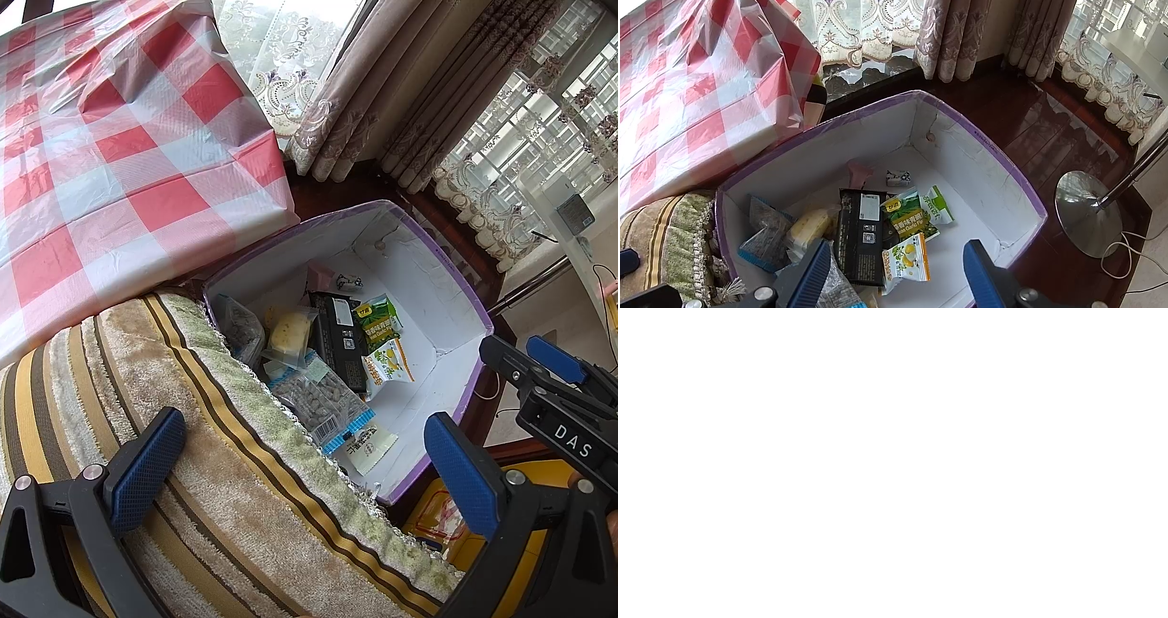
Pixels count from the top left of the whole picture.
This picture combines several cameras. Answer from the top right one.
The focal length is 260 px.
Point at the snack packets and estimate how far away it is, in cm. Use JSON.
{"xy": [862, 235], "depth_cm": 31.4}
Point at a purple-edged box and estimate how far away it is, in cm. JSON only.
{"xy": [999, 163], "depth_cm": 30.4}
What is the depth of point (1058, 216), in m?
0.909
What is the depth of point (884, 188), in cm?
38.7
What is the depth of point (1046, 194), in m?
1.059
